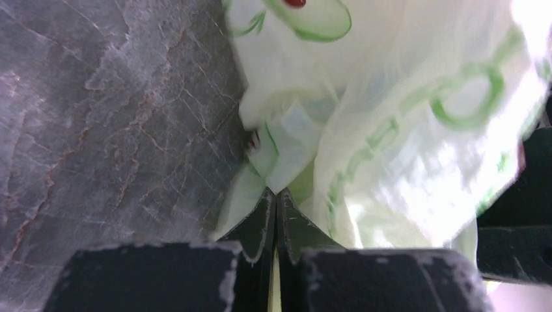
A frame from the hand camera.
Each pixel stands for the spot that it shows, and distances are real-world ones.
direct distance the point at (55, 47)–the point at (103, 184) - 52 mm
viewer distance to the point at (153, 262) - 32 mm
true distance the point at (297, 106) to the point at (237, 234) - 88 mm
more distant: the point at (103, 184) or the point at (237, 234) - The point at (103, 184)
measured distance the point at (94, 74) to the point at (203, 190) - 77 mm
viewer distance to the point at (94, 74) - 104 mm
